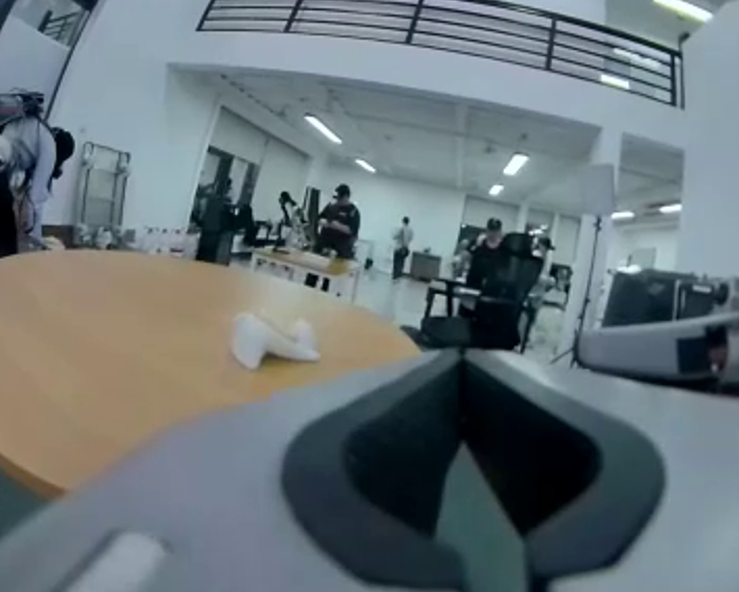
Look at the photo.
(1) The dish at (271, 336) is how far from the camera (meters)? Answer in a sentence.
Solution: The dish at (271, 336) sits about 0.53 meters away.
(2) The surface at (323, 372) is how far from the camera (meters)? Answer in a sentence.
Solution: The surface at (323, 372) sits about 0.58 meters away.
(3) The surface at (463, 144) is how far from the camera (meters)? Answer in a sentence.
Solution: The surface at (463, 144) sits about 3.88 meters away.
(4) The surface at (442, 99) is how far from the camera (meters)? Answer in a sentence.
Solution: The surface at (442, 99) sits about 2.38 meters away.
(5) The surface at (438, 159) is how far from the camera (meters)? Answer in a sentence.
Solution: The surface at (438, 159) sits about 4.47 meters away.
